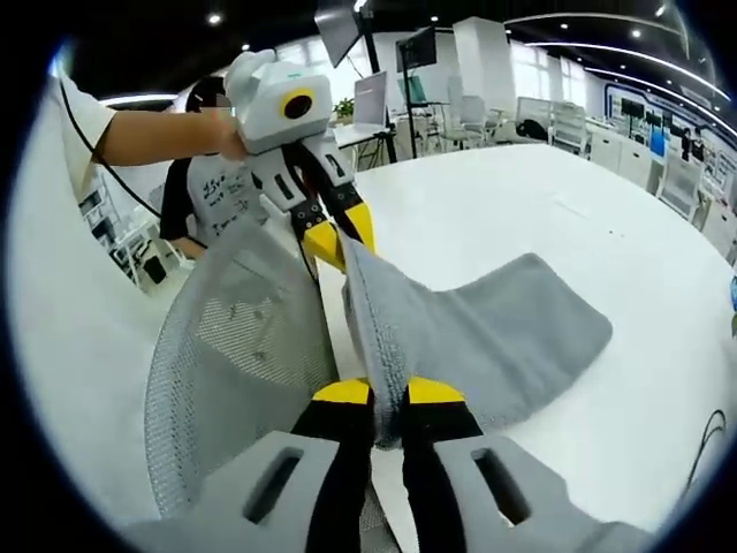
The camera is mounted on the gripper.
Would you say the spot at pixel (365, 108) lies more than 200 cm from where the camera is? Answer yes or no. No.
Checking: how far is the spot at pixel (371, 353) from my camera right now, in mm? About 106 mm from the camera.
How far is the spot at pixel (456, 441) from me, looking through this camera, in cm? Roughly 5.5 cm from the viewpoint.
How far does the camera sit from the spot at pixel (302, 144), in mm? About 186 mm from the camera.
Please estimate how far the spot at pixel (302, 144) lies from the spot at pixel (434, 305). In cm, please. ~23.9 cm
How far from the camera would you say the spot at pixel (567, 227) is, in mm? Roughly 410 mm.
